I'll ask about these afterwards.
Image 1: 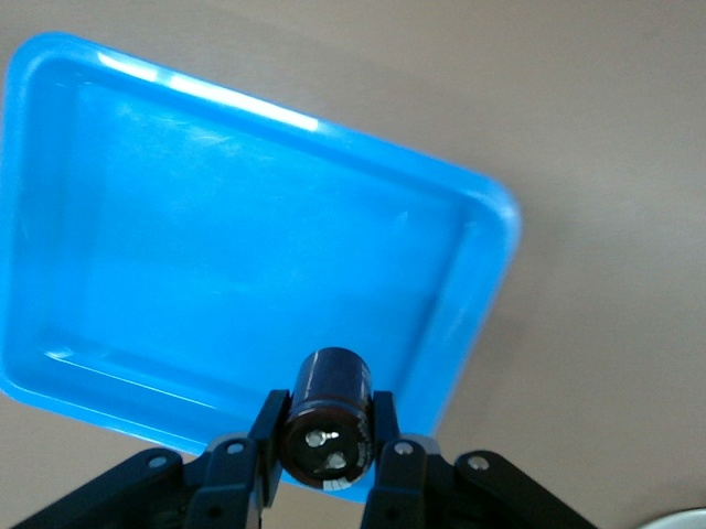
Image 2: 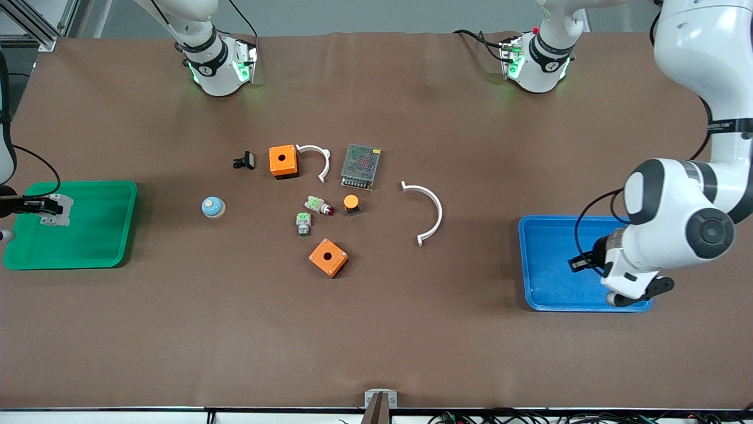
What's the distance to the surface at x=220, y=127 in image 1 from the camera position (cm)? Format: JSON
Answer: {"result_cm": 28.7}
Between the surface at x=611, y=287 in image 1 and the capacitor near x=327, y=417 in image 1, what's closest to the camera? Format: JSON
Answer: {"result": "capacitor near x=327, y=417 in image 1"}
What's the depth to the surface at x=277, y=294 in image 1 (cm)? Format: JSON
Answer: {"result_cm": 31.9}
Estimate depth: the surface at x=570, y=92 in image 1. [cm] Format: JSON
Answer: {"result_cm": 27.7}
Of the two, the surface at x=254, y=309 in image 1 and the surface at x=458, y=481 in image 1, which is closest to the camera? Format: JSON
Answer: {"result": "surface at x=458, y=481 in image 1"}
